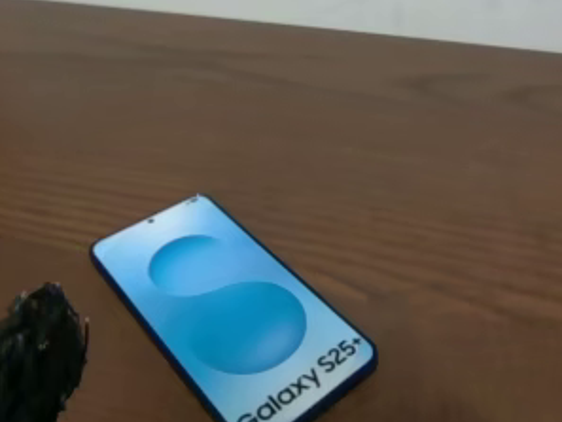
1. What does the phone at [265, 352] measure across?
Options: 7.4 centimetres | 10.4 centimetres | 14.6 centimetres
7.4 centimetres
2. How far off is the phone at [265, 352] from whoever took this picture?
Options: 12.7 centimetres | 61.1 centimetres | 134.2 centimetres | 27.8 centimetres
27.8 centimetres
